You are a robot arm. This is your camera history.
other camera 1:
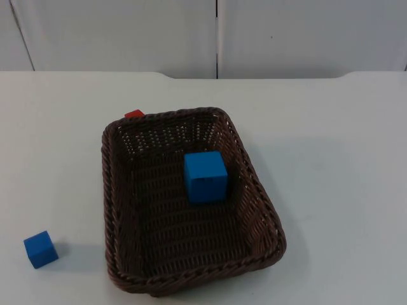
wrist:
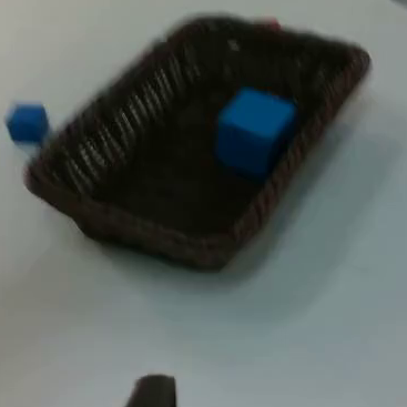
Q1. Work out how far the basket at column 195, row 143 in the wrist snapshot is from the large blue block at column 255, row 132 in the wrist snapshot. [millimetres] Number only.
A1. 91

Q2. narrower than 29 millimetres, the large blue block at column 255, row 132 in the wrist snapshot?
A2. no

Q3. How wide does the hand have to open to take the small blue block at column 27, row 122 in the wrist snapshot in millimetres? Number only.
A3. 38

